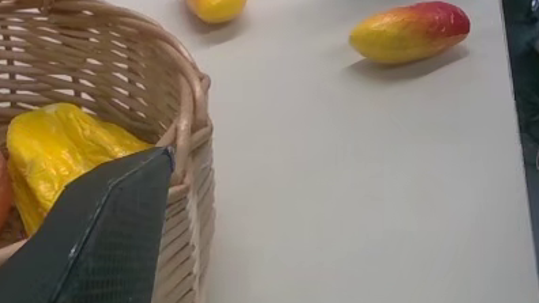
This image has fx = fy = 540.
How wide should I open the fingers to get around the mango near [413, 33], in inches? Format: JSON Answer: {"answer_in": 1.7}
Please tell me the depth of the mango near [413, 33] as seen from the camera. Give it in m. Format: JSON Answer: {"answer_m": 0.423}
